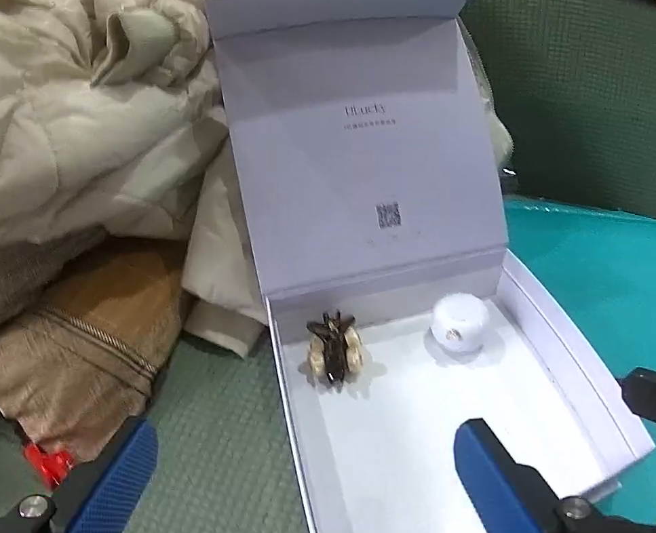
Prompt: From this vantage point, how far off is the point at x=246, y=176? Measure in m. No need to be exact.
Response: roughly 0.32 metres

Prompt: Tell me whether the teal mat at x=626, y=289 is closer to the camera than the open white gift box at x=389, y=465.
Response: no

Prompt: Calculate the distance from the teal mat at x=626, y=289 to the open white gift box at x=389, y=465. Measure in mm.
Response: roughly 333 millimetres

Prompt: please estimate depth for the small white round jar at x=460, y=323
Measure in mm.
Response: roughly 313 millimetres

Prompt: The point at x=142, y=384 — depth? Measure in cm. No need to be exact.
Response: roughly 31 centimetres

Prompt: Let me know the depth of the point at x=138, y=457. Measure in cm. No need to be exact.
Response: roughly 9 centimetres

